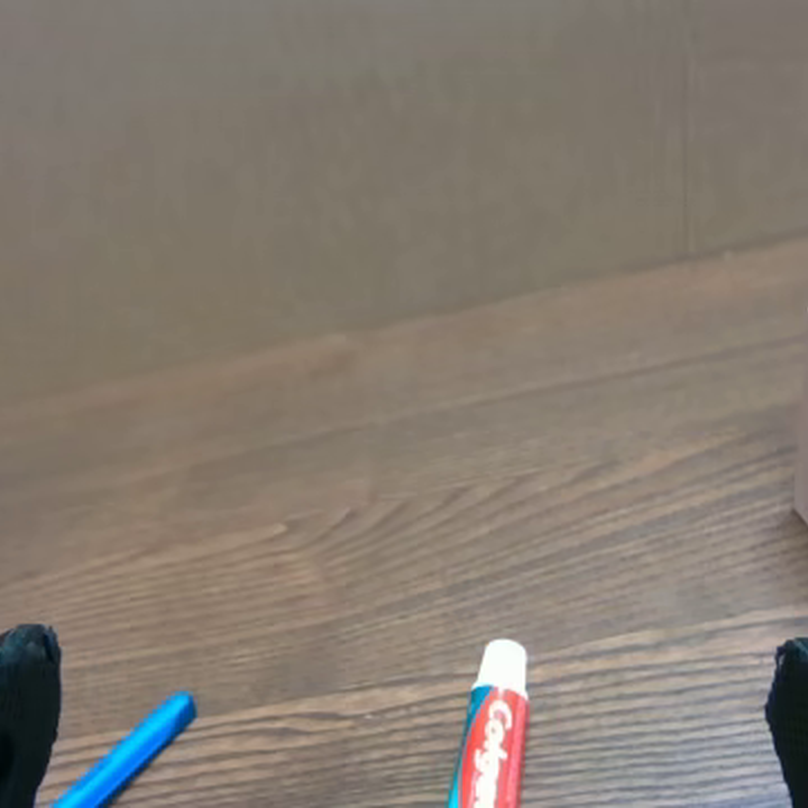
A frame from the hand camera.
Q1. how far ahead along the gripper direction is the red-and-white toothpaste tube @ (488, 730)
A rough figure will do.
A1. That'd be 10 cm.

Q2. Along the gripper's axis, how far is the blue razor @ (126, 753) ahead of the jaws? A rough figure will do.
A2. 12 cm ahead.

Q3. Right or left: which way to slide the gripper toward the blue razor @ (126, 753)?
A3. The blue razor @ (126, 753)? left.

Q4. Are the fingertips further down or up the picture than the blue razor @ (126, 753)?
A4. In the picture, the fingertips appear further up.

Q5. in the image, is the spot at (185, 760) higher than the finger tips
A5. No.

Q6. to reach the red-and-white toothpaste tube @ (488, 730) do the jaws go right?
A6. yes

